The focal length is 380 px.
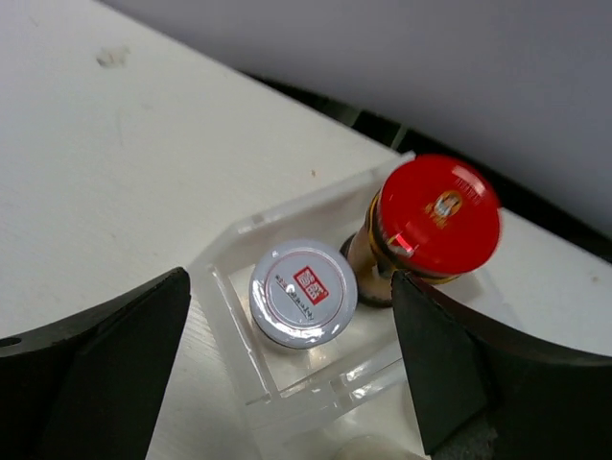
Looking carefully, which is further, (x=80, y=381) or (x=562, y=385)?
(x=80, y=381)

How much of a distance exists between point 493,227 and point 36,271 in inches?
12.74

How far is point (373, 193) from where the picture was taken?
276 mm

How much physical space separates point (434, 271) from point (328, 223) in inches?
4.94

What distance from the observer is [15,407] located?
6.2 centimetres

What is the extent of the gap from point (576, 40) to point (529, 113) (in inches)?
2.82

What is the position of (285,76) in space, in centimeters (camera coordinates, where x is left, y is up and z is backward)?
(2.2, 16.2, -39.8)

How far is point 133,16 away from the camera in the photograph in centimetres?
39.8

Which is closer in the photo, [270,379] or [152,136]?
[270,379]

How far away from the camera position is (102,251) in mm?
301

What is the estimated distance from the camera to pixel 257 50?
382mm

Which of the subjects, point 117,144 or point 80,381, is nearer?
point 80,381

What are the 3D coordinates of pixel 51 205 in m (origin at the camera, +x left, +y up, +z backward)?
(0.212, 0.021, -0.310)

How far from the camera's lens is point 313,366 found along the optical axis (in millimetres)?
286

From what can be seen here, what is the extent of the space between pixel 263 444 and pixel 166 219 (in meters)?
0.190

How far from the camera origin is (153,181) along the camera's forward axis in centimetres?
32.8

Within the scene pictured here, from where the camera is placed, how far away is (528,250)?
0.347 metres
